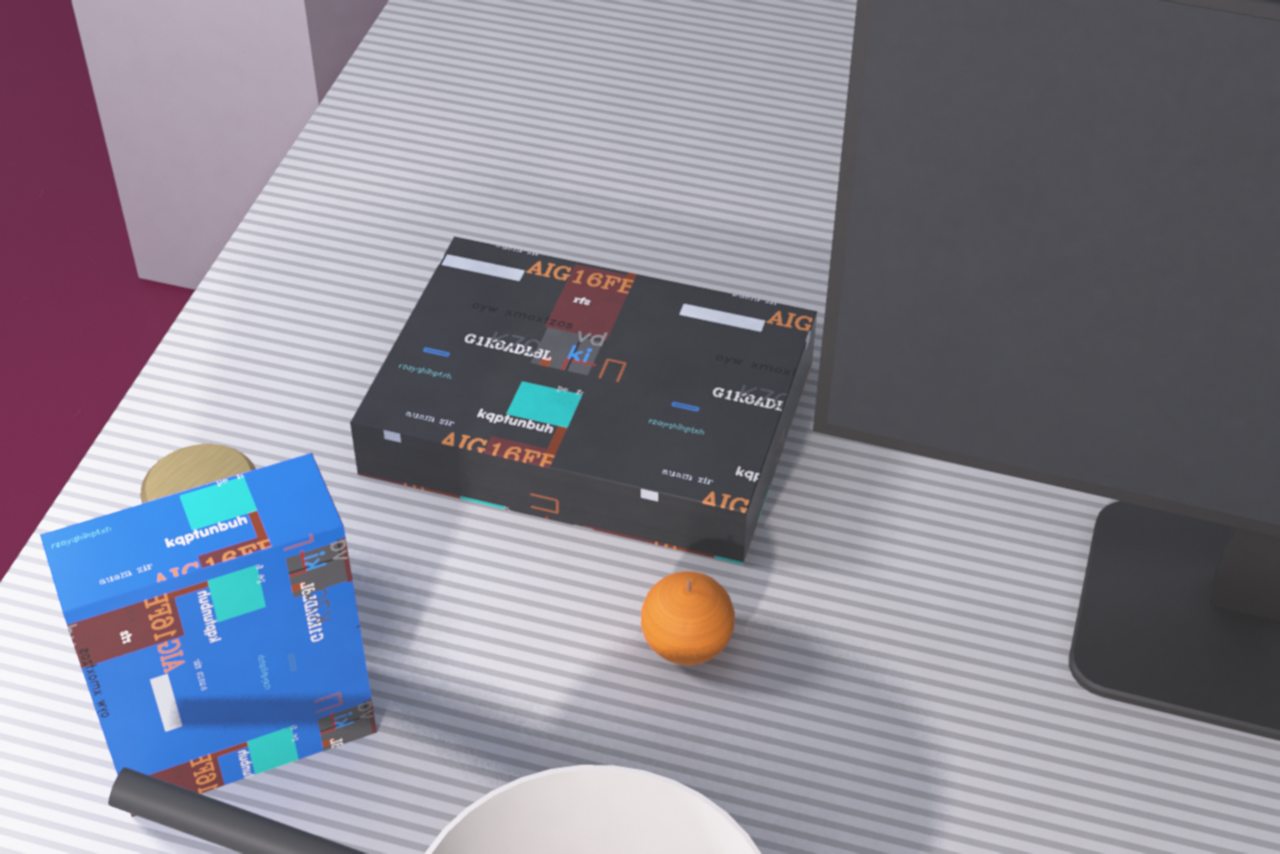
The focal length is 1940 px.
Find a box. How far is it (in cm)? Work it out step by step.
Position in the image: (589, 398)
Endpoints: (392, 347), (785, 439)
Size in the image = sqrt((785 - 392)**2 + (439 - 347)**2) = 404 px
True size ~ 28.8 cm
Distance = focal length * true size / size in the image = 1940 * 28.8 / 404 = 138.3 cm
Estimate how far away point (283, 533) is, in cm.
107.4
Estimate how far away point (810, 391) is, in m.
1.436
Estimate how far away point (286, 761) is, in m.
1.206
